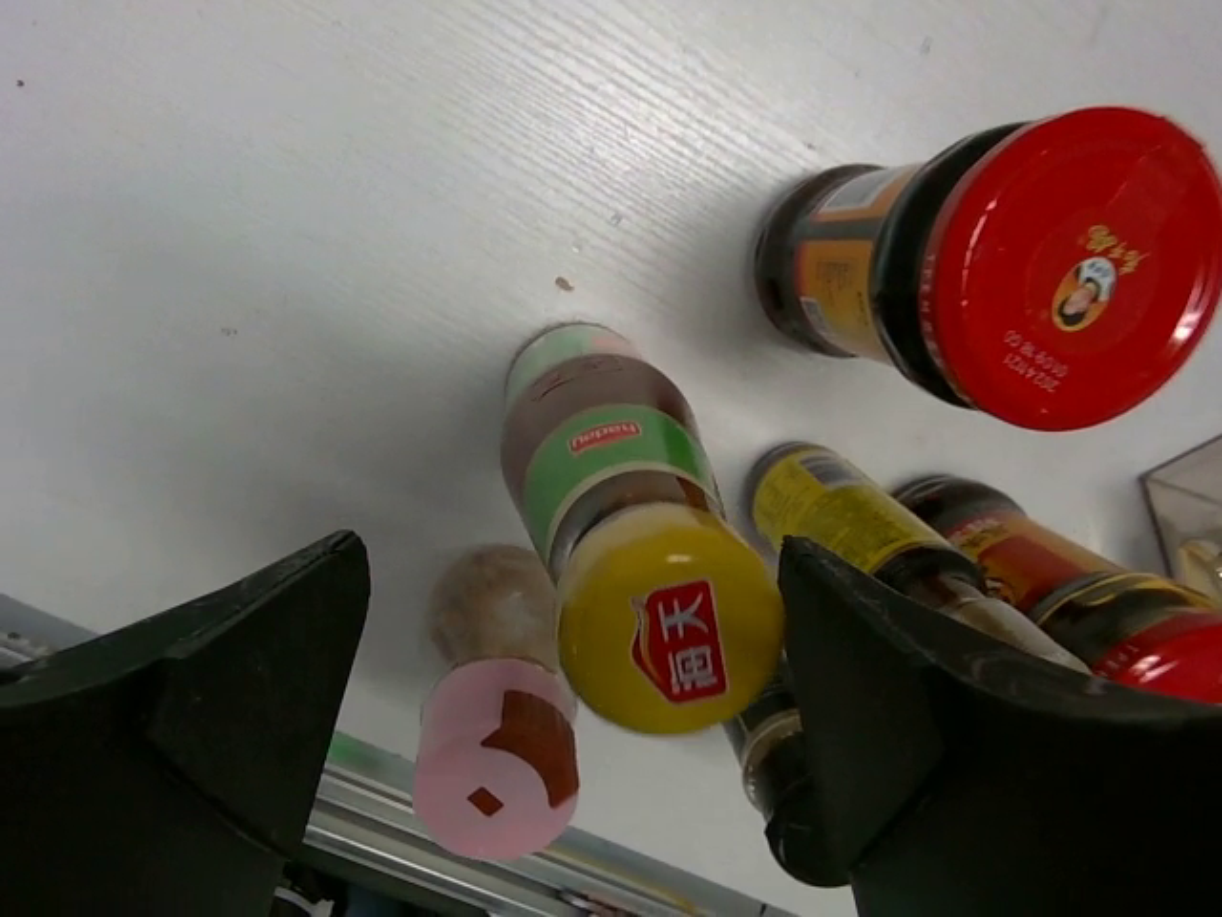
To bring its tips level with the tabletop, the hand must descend 0.141m.
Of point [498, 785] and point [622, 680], point [622, 680] is higher.
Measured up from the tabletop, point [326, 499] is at 0.000m.
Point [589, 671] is 0.189m above the tabletop.
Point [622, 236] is 0.000m above the tabletop.
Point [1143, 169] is 0.133m above the tabletop.
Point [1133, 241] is 0.133m above the tabletop.
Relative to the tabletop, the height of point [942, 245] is 0.130m.
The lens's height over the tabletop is 0.280m.
